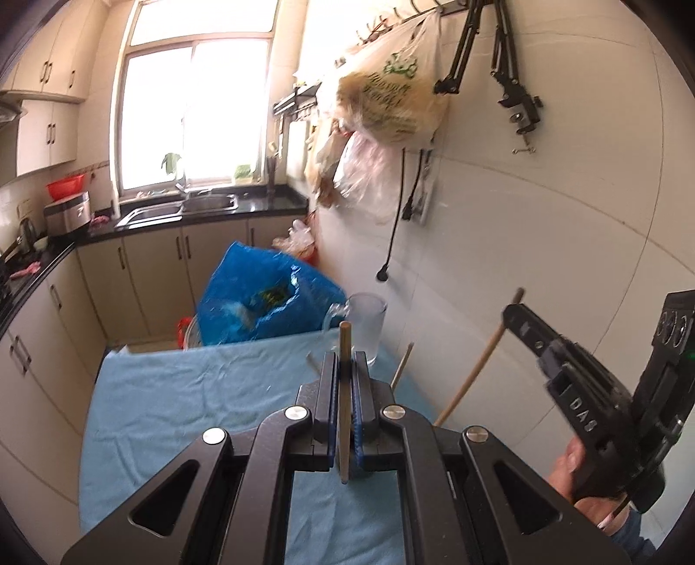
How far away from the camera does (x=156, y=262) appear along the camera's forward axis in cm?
119.2

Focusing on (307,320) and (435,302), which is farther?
(307,320)

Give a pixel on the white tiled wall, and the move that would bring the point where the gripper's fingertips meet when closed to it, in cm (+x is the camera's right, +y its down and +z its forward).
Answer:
(543, 244), offset (31.8, -11.0, 20.6)

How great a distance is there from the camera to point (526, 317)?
14.9 centimetres

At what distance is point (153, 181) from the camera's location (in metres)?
1.457

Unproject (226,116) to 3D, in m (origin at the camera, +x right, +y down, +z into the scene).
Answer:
(-0.835, -1.226, 1.442)

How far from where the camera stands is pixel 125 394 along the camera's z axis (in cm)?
38.2

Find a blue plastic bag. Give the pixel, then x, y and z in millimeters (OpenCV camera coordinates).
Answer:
(261, 300), at (-279, 31, 861)

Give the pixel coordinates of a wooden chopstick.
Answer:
[344,348]

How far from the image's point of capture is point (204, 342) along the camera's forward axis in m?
0.671

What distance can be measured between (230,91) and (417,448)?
2100 millimetres

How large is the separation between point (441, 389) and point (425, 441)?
62.5 centimetres

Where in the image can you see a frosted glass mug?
(367, 326)

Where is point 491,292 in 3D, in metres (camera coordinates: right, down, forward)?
(0.279, 0.002, 0.456)

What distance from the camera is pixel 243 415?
0.425 meters

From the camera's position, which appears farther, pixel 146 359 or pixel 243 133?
pixel 243 133

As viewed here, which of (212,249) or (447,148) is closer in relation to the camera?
(447,148)

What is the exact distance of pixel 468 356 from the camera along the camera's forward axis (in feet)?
1.714

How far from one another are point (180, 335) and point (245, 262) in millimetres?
399

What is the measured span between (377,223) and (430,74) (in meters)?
0.402

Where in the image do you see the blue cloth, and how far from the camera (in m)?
[196,404], 0.420 m

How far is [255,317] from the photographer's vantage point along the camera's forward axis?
828 mm
